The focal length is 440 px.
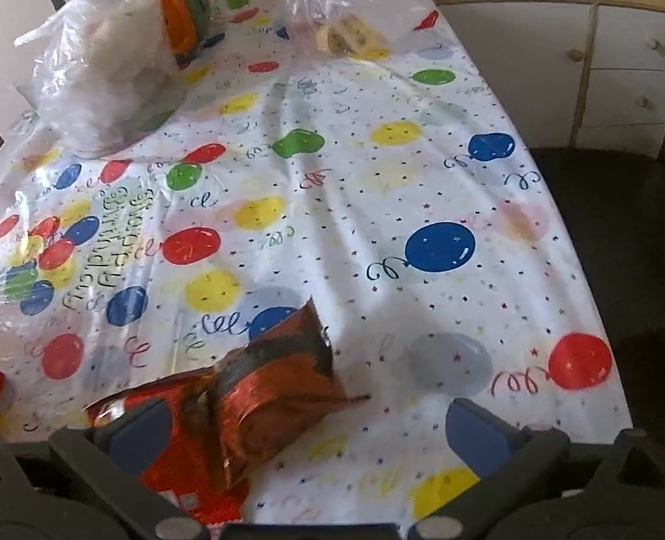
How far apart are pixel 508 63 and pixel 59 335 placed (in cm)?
75.2

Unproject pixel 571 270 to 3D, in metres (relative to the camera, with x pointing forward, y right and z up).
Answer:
(0.281, 0.169, 0.002)

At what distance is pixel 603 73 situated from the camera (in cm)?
65.3

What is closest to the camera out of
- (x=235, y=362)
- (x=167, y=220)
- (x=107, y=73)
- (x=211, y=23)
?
(x=235, y=362)

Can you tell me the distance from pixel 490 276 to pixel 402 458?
0.14 m

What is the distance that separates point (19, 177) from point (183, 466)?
21.57 inches

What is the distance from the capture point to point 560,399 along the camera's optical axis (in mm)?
232

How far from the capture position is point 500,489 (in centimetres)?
6.5

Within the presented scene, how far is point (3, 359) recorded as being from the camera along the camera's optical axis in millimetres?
333

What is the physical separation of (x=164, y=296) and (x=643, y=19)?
87.4 cm

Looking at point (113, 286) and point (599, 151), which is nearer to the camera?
point (113, 286)

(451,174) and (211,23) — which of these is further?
(211,23)

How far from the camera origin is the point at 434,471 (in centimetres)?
22.4

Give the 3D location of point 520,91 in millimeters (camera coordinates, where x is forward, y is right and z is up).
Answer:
(705, 341, 326)

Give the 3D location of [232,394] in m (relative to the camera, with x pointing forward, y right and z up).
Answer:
(0.227, -0.054, -0.067)

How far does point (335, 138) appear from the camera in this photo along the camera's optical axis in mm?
418

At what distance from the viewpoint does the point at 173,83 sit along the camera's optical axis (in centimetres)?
51.7

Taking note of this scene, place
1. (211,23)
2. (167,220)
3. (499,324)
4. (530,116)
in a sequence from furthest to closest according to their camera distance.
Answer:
(530,116)
(211,23)
(167,220)
(499,324)

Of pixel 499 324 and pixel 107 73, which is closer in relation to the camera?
pixel 499 324

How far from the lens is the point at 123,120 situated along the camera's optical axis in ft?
1.56

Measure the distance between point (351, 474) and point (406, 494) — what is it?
34mm

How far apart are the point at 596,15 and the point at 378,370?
2.379ft

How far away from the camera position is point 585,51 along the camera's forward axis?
2.049ft
